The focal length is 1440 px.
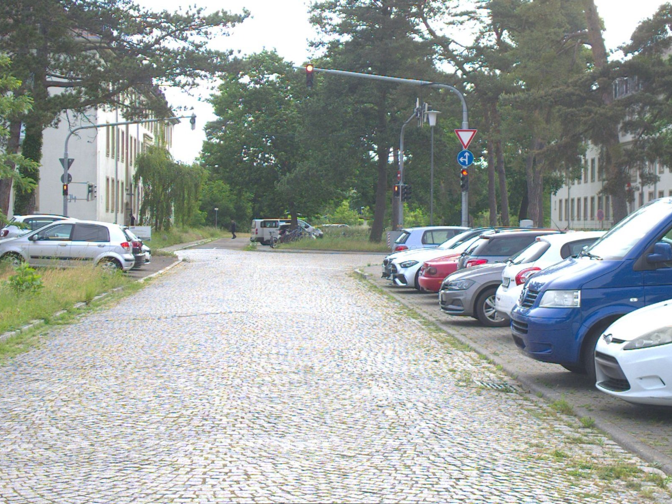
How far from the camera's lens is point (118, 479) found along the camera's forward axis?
27.9 ft

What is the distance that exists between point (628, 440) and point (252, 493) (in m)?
3.91

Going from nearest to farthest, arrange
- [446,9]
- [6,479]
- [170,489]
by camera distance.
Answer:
1. [170,489]
2. [6,479]
3. [446,9]

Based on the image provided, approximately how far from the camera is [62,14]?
58.1m

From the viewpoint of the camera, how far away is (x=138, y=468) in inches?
352

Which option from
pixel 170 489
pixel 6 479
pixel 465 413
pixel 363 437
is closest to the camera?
pixel 170 489

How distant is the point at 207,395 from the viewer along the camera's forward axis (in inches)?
499

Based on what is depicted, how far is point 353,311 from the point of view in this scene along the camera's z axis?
25333 millimetres

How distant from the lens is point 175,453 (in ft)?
31.2

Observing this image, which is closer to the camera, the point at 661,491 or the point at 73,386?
the point at 661,491

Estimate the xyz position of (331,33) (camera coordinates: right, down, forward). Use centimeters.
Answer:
(-23, -1191, 7885)

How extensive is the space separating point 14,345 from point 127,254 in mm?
18779

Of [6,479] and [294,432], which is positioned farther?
[294,432]

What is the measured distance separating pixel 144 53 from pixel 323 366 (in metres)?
44.6

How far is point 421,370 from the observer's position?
15532 mm

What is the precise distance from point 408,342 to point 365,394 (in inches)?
228

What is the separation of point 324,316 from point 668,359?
1205 centimetres

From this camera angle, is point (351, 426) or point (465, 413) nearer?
point (351, 426)

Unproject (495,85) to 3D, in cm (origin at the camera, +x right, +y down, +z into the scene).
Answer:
(793, -821, 7171)

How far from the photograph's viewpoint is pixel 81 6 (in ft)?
183

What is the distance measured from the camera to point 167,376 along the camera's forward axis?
47.0ft

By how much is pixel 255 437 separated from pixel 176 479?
175 cm

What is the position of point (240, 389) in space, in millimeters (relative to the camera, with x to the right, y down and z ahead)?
(-876, 1251, 13185)
